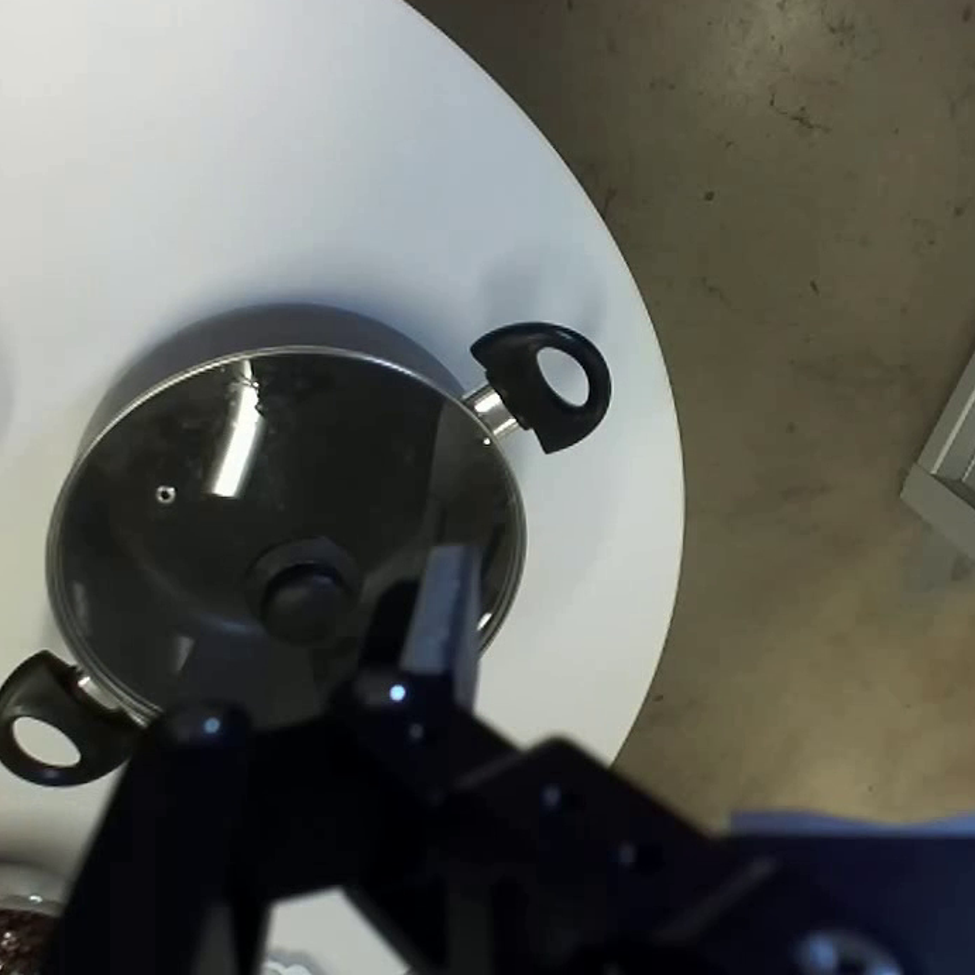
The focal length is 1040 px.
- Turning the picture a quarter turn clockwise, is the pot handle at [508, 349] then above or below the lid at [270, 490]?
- below
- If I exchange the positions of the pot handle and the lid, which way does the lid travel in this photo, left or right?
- right
